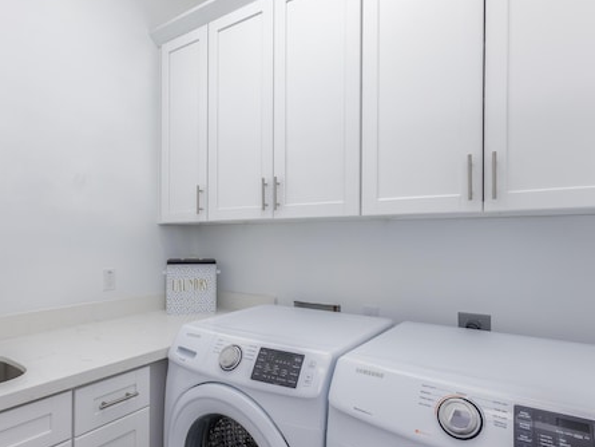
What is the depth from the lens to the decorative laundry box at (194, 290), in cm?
215.6
